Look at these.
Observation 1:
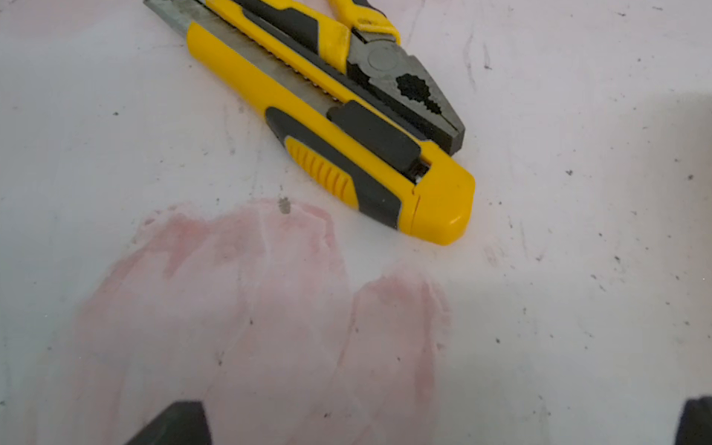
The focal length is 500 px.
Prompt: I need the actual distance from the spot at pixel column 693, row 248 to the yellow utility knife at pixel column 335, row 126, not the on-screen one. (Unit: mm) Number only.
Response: 137

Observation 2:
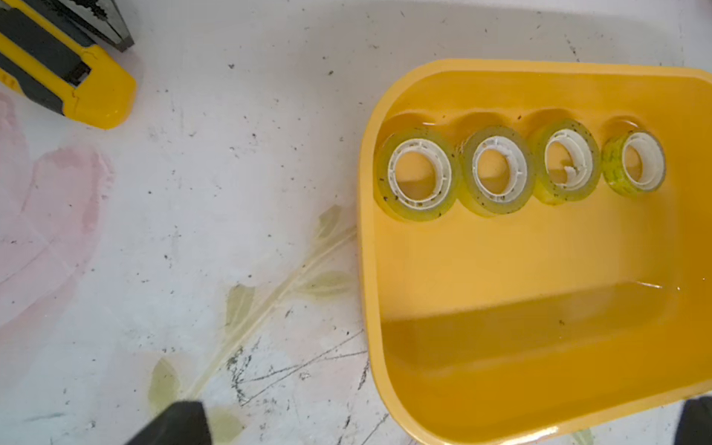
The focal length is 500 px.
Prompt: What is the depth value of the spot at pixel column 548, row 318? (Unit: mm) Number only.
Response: 298

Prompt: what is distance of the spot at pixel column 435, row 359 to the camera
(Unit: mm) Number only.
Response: 283

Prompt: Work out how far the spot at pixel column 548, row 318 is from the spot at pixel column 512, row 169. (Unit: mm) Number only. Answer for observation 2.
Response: 88

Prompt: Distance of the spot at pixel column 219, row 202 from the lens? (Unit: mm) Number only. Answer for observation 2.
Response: 266

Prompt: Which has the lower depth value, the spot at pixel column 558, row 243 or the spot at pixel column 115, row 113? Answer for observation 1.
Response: spot at pixel column 558, row 243

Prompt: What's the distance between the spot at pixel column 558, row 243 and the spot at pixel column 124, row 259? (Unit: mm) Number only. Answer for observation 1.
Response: 143

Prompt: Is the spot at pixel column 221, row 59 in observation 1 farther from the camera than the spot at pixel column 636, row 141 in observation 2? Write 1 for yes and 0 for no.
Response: 0

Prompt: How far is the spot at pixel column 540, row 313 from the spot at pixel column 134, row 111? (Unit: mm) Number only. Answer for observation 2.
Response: 242

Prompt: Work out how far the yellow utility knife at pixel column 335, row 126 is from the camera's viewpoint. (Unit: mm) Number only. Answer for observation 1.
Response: 175

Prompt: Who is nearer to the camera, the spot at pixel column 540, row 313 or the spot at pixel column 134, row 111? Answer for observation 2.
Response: spot at pixel column 134, row 111

